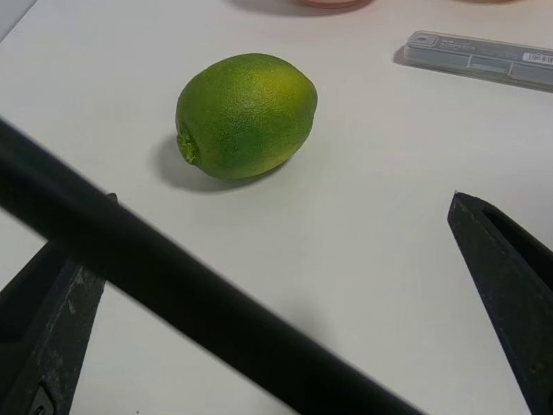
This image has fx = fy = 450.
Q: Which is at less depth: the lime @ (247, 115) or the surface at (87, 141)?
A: the lime @ (247, 115)
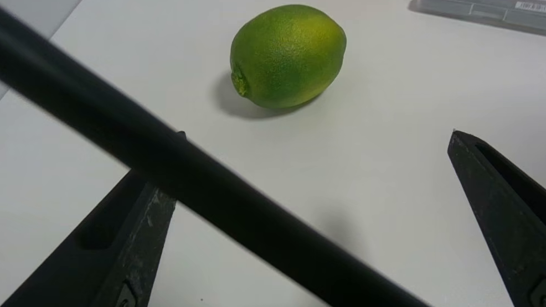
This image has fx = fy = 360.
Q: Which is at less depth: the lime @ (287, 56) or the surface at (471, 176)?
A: the surface at (471, 176)
